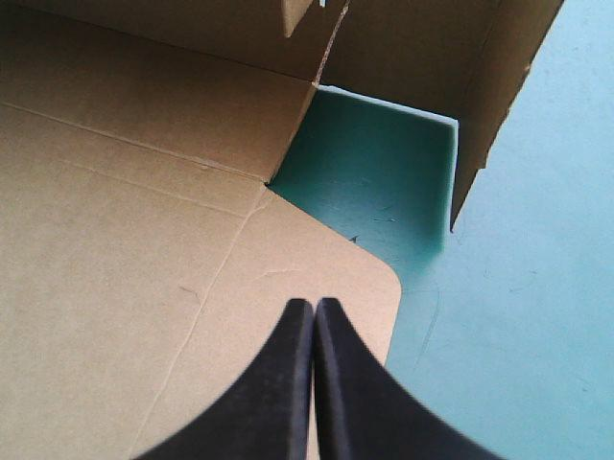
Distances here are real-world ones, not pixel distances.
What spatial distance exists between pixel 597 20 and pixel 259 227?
1.160 ft

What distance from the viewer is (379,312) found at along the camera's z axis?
0.835 feet

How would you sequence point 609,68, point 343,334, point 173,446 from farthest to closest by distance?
point 609,68, point 343,334, point 173,446

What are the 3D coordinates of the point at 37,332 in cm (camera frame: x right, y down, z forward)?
(-13.4, 6.2, 23.9)

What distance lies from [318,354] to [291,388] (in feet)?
0.059

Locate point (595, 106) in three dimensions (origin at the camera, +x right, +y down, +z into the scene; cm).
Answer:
(21.2, -7.4, 35.1)

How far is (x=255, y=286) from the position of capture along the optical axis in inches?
10.18

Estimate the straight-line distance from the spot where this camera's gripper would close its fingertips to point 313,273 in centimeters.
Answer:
14.3

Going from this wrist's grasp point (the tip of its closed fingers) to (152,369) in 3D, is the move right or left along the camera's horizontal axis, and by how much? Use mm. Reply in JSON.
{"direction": "left", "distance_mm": 76}

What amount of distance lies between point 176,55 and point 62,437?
26.0 cm

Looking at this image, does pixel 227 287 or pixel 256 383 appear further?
pixel 227 287

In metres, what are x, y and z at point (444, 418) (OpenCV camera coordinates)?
(0.066, 0.100, 0.228)

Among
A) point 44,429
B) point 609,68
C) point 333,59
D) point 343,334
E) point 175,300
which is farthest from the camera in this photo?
point 609,68

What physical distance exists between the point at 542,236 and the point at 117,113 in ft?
0.927

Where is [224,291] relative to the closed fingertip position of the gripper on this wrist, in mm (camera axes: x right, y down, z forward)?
(-45, 13, 133)

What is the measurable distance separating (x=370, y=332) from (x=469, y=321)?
5.4 centimetres

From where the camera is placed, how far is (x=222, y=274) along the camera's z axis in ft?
0.857

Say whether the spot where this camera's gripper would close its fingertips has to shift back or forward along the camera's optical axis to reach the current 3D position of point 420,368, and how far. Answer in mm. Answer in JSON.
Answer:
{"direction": "forward", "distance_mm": 117}

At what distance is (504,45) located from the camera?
8.82 inches

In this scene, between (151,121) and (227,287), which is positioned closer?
(227,287)

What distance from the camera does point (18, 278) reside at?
0.831ft

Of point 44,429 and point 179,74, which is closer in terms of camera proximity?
point 44,429

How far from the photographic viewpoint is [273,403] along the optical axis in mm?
74

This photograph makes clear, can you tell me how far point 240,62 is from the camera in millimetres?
352

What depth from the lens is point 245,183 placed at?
11.66 inches

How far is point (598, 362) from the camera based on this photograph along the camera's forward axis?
0.808 feet

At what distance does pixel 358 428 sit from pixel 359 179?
24.3cm
